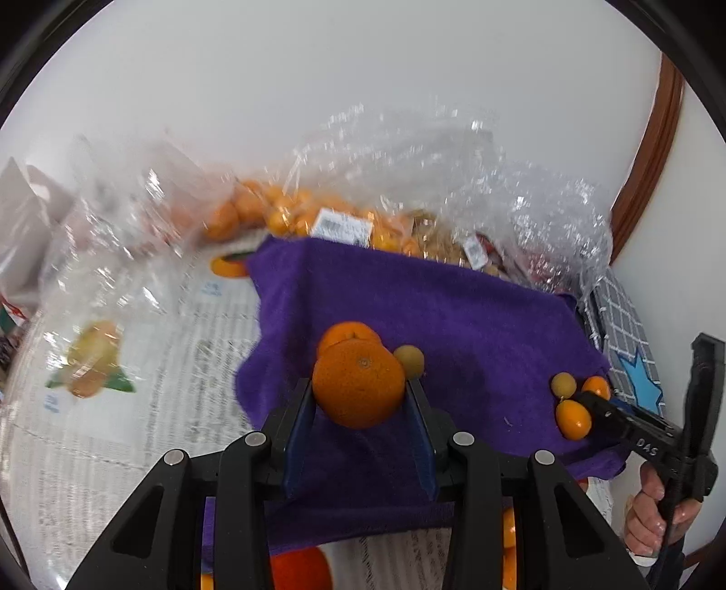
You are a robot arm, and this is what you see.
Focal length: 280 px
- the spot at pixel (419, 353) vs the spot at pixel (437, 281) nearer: The spot at pixel (419, 353).
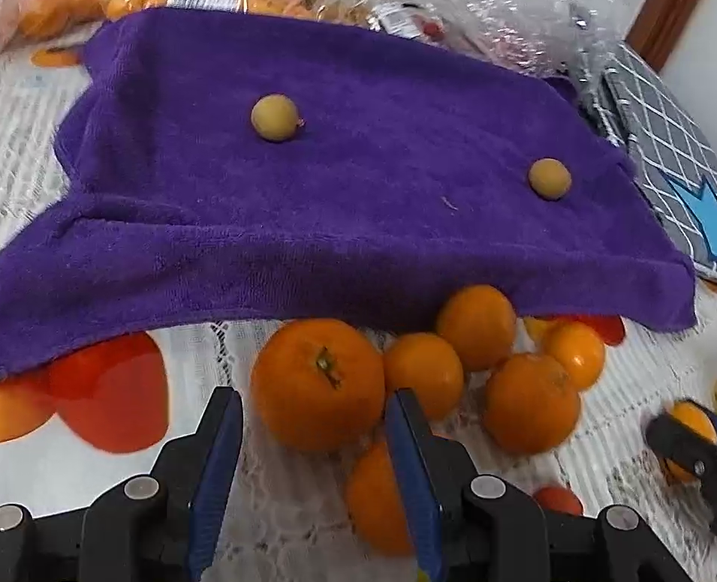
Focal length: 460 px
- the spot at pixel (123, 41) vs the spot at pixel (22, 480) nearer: The spot at pixel (22, 480).
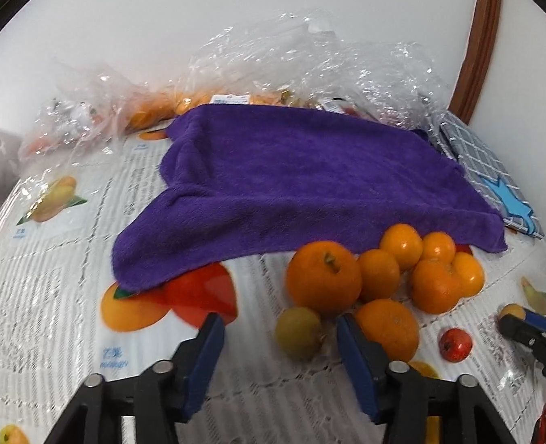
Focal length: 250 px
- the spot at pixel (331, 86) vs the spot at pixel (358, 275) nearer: The spot at pixel (358, 275).
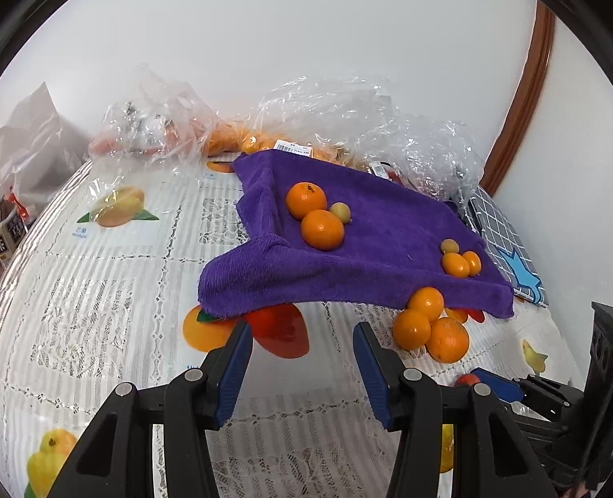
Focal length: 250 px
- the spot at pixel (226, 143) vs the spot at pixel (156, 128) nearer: The spot at pixel (156, 128).
